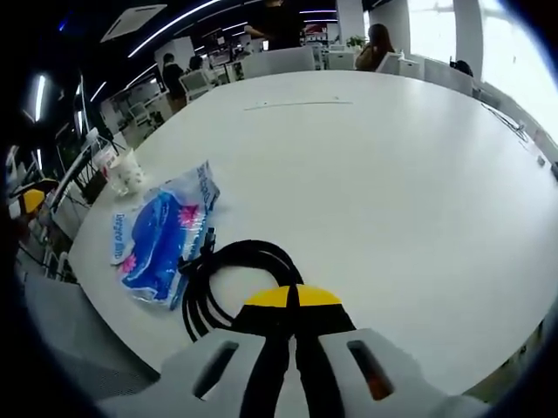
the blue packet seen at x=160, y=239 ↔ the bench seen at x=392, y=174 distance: 29.6 cm
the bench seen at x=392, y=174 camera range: 21.4 cm
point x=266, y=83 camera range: 69.1 cm
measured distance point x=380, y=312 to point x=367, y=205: 11.5 cm
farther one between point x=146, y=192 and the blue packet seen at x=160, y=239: point x=146, y=192
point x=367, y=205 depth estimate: 19.0 cm
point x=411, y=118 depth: 32.2 cm
